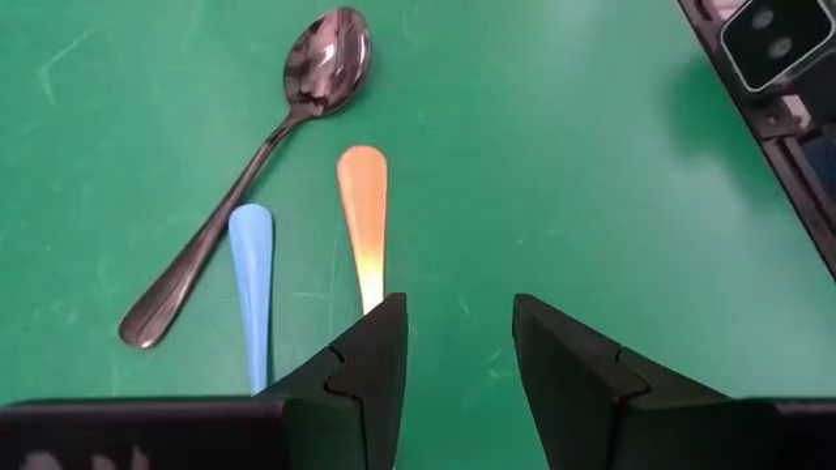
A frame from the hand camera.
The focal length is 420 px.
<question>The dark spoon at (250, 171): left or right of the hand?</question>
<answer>left</answer>
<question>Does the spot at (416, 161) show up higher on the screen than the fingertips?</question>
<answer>Yep</answer>
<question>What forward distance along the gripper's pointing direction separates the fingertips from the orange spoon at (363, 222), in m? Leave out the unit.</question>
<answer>0.076</answer>
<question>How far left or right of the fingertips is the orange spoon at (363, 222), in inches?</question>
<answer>left 1.4</answer>
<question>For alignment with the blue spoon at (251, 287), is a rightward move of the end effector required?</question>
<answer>Nope</answer>
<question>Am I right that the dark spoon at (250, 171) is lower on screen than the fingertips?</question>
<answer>Nope</answer>
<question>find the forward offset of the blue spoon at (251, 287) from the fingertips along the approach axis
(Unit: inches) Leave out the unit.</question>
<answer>2.1</answer>
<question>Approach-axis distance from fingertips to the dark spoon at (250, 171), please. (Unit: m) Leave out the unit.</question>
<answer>0.085</answer>
